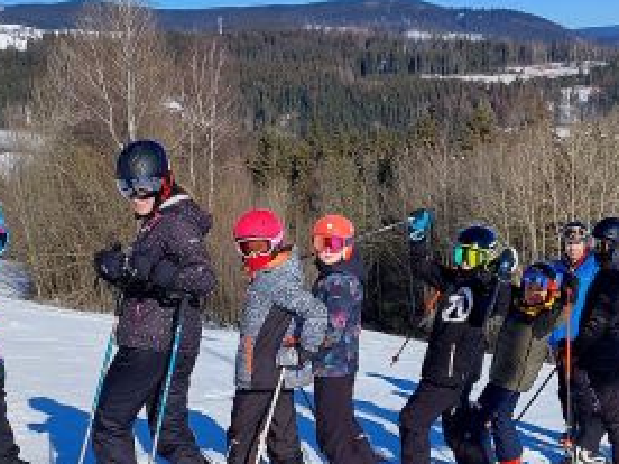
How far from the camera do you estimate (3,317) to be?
18702mm

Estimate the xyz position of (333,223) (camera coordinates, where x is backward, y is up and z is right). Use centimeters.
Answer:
(-653, 5, 14)

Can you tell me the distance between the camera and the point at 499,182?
134 ft

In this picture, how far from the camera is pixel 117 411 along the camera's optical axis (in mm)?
5648

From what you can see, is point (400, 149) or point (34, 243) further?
point (400, 149)

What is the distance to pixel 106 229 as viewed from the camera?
33.1 meters

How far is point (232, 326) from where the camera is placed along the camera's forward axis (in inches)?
1106

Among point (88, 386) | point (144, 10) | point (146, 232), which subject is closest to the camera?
point (146, 232)

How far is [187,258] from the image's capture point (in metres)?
5.55

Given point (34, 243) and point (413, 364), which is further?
point (34, 243)

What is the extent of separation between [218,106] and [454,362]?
26212 mm

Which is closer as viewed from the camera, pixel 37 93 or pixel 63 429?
pixel 63 429

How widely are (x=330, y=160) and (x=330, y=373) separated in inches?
2111

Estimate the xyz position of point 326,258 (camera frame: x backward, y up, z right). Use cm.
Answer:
(-654, -17, 10)

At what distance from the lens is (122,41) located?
3091 cm

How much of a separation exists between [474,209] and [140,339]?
122 feet

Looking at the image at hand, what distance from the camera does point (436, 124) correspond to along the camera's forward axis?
2576 inches

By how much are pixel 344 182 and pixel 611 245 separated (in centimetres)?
4700

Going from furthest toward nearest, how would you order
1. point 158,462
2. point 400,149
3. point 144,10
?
point 400,149, point 144,10, point 158,462

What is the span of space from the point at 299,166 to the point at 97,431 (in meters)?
60.2

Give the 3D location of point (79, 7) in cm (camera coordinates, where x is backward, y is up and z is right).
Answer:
(-3148, 644, -664)

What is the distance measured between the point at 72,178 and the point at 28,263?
3.93 metres

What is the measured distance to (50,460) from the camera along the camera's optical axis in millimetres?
8196
